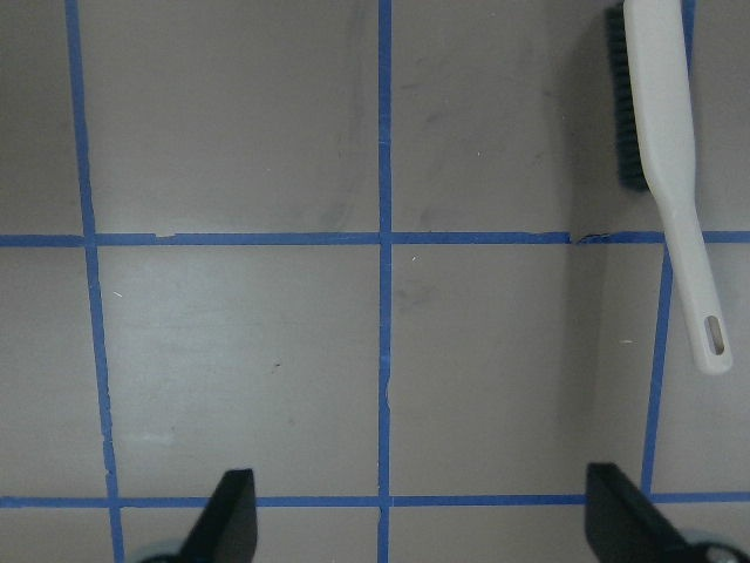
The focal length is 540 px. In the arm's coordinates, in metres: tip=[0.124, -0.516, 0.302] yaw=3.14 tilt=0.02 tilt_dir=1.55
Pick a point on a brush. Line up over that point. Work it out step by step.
Brush: pixel (669, 142)
Going straight down, the gripper lands at: (393, 308)
Offset right in the picture: about 0.200 m
Offset up in the picture: about 0.127 m
Picture right, in the arm's axes = (cos(yaw), sin(yaw)) = (cos(3.14), sin(3.14)) = (-1.000, 0.002)
Picture up, in the arm's axes = (-sin(yaw), cos(yaw)) = (-0.002, -1.000)
Move = offset right * picture right + offset up * picture up = 0.200 * (-1.000, 0.002) + 0.127 * (-0.002, -1.000) = (-0.200, -0.127) m
New position = tip + move = (0.124, -0.516) + (-0.200, -0.127) = (-0.076, -0.643) m
Length of the move = sqrt((-0.200)^2 + (-0.127)^2) = 0.237 m
Lined up to begin with (within 0.02 m)? 0.237 >= 0.02, so no
